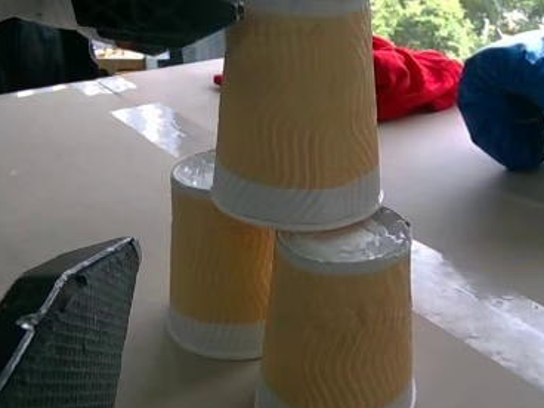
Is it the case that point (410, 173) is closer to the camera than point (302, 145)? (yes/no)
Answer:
no
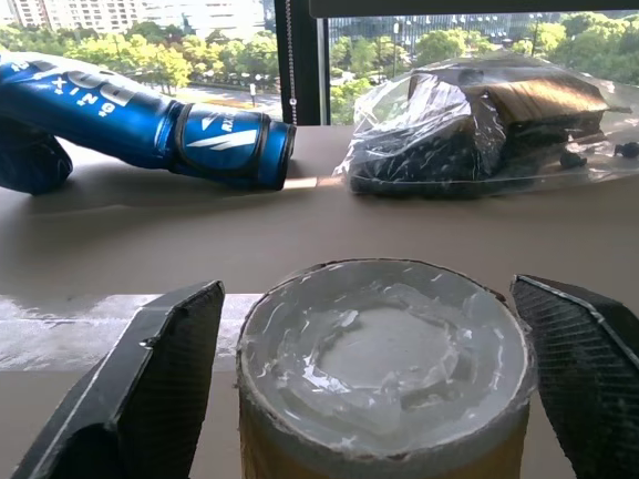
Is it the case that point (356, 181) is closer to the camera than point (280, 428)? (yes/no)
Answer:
no
